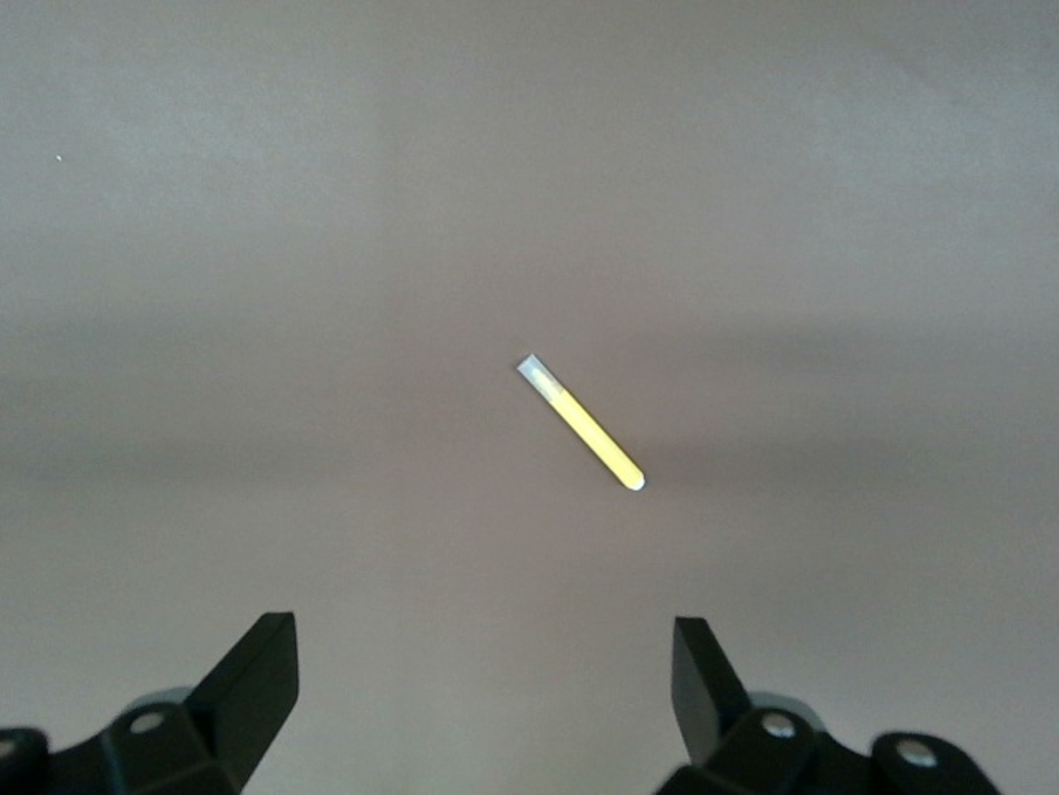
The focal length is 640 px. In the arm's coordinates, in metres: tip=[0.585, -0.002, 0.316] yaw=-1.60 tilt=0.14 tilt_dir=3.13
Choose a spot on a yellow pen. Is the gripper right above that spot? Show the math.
Yellow pen: pixel (531, 368)
Where the gripper would land: (512, 372)
Gap right in the image ≈ 0.014 m
Gap up in the image ≈ 0.003 m
Image right, in the arm's axes = (cos(yaw), sin(yaw)) = (cos(-1.60), sin(-1.60)) = (-0.029, -1.000)
Image up, in the arm's axes = (-sin(yaw), cos(yaw)) = (1.000, -0.029)
Move = gap right × image right + gap up × image up = 0.014 × (-0.029, -1.000) + 0.003 × (1.000, -0.029) = (0.003, -0.014) m
New position = tip + move = (0.585, -0.002) + (0.003, -0.014) = (0.588, -0.016) m
Length of the move = √(0.003² + (-0.014)²) = 0.014 m
Lined up (within 0.02 m)? 0.014 < 0.02, so yes
